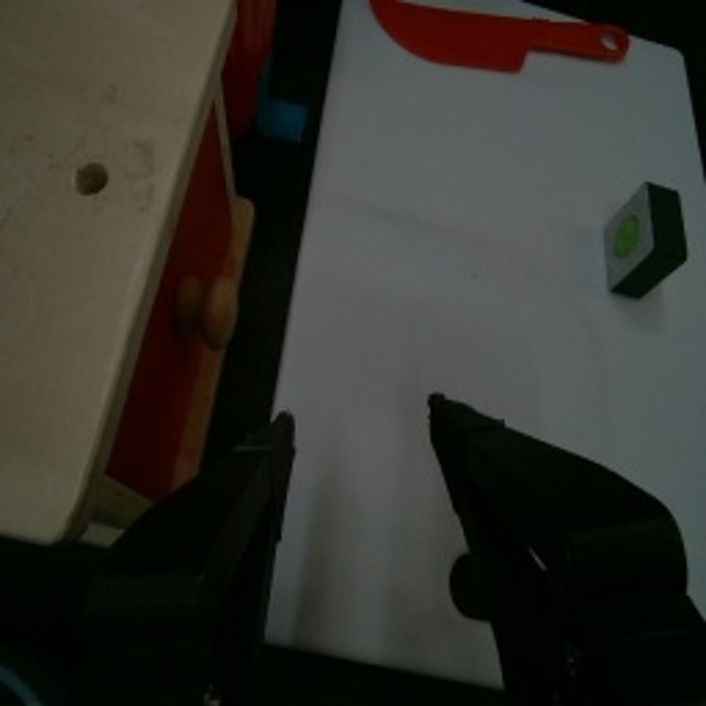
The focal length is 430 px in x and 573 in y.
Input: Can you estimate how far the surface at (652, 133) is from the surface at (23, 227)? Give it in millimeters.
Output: ~383 millimeters
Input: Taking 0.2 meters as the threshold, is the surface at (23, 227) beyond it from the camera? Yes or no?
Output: no
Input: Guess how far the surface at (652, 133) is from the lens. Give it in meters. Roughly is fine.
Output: ~0.32 meters
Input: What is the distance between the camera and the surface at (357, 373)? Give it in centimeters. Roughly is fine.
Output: ~23 centimeters
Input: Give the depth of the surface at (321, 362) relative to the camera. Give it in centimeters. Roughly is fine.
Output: ~23 centimeters
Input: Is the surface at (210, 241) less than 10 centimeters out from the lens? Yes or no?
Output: no
